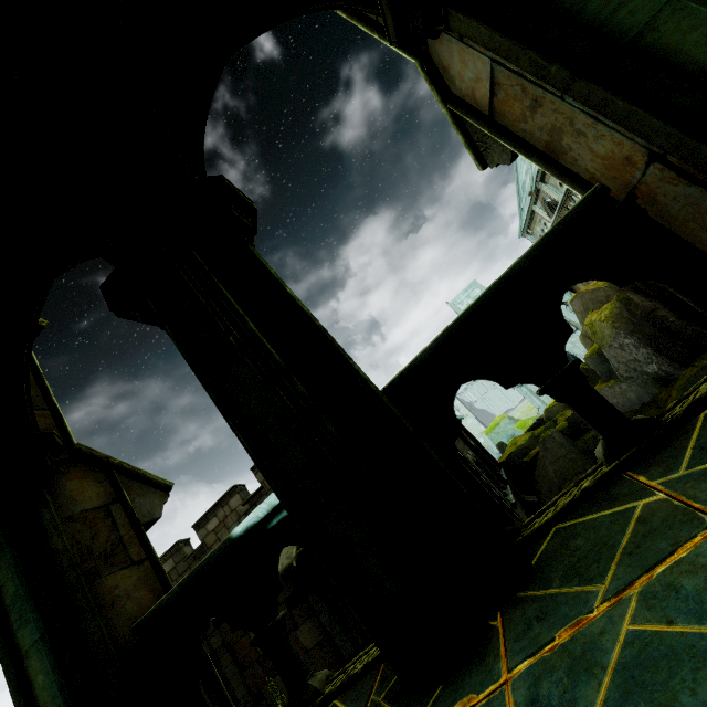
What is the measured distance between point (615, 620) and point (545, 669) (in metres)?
0.30

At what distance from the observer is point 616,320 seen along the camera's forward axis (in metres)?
13.4

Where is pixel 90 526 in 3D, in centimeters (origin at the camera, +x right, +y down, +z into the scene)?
(-256, 168, 344)

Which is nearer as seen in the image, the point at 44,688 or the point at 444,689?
the point at 444,689

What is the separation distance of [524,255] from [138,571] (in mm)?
4421

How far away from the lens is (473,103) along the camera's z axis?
305 centimetres

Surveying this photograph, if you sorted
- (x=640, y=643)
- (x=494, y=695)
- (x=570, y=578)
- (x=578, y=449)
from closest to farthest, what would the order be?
(x=640, y=643)
(x=494, y=695)
(x=570, y=578)
(x=578, y=449)

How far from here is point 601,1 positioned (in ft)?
6.64

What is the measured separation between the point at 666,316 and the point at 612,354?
7.43 ft

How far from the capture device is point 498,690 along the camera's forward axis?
4.34 ft

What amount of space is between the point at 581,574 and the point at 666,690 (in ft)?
2.18

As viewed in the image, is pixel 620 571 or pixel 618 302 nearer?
pixel 620 571

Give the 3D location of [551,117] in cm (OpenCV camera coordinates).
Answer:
(140, -167, 250)

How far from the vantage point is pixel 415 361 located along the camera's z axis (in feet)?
8.25

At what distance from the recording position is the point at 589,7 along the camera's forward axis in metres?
2.04

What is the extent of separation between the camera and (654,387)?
42.8ft

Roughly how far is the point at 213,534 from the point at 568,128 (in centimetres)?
1639

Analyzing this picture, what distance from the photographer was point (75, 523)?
3.36 m

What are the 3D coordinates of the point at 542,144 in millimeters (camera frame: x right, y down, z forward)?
(1484, -1640, 2770)

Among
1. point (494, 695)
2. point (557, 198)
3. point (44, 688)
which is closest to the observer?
point (494, 695)

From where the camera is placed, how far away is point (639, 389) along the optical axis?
1364 cm

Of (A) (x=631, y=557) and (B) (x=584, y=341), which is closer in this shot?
(A) (x=631, y=557)

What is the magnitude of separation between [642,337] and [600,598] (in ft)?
49.7
